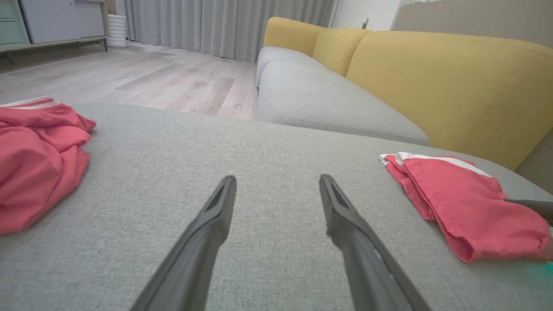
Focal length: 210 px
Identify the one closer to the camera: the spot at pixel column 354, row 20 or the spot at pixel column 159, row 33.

spot at pixel column 354, row 20

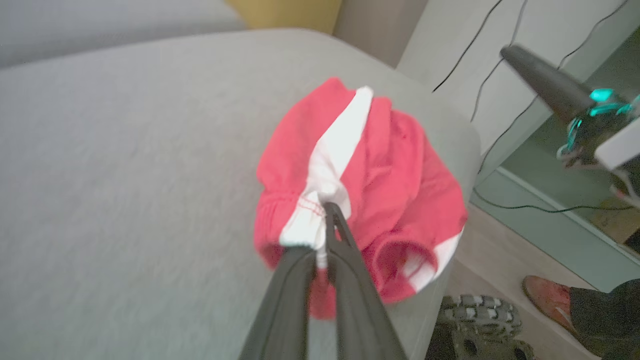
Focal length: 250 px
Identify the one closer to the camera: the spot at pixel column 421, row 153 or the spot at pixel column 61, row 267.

spot at pixel column 61, row 267

